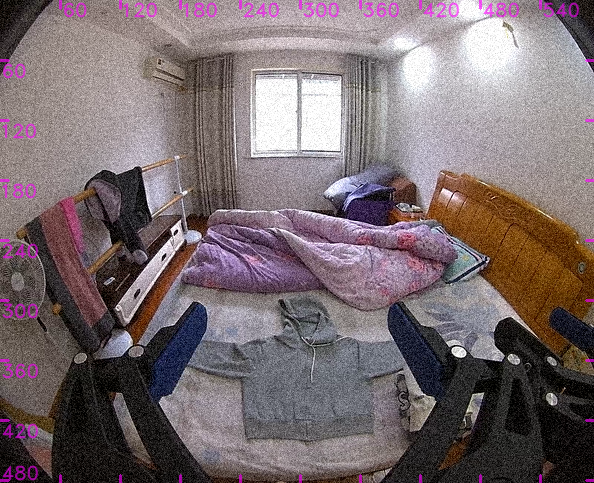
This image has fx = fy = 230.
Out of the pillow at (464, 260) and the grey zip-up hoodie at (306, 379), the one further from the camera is the pillow.
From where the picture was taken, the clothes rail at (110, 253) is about 1.24 meters away.
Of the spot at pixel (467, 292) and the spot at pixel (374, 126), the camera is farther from the spot at pixel (374, 126).
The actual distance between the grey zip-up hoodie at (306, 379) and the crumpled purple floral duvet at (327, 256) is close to 0.67 meters.
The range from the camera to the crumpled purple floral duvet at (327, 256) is 1.22 meters.
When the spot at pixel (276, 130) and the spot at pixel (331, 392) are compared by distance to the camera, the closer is the spot at pixel (331, 392).
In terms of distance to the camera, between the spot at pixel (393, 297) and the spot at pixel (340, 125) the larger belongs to the spot at pixel (340, 125).
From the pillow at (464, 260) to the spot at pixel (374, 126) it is 2.58 meters.
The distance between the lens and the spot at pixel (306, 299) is 1.10 meters.
